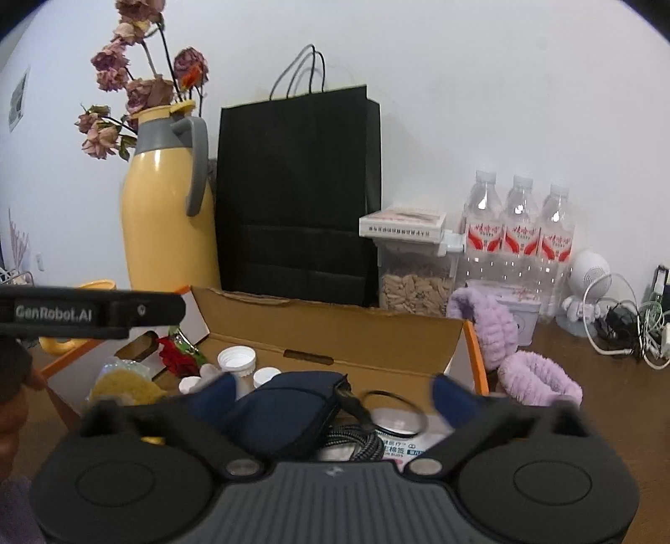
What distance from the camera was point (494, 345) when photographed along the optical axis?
0.285m

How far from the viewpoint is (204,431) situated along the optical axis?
6.7cm

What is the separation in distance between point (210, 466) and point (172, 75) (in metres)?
0.503

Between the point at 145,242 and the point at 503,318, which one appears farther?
the point at 145,242

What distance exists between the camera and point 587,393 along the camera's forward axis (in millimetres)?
258

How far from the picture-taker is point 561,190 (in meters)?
0.359

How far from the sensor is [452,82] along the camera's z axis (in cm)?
37.7

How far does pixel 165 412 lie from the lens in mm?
73

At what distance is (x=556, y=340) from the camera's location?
0.377 metres

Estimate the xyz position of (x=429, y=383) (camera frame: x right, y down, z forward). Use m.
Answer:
(0.095, 0.083, 0.299)

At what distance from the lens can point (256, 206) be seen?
1.472ft

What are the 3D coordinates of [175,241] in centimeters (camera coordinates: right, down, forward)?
(-19.9, -7.5, 34.7)

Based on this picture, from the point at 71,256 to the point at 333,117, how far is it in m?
1.113

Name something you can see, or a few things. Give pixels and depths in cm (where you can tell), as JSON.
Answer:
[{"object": "dark blue pouch", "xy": [289, 411], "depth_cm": 17.5}, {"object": "braided USB cable", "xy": [356, 435]}, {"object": "open orange cardboard box", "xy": [335, 330], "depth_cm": 32.1}]

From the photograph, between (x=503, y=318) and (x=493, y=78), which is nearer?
(x=503, y=318)

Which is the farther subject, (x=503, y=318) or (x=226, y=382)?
(x=503, y=318)

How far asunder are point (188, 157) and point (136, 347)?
24.4 cm

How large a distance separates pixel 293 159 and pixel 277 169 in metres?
0.030
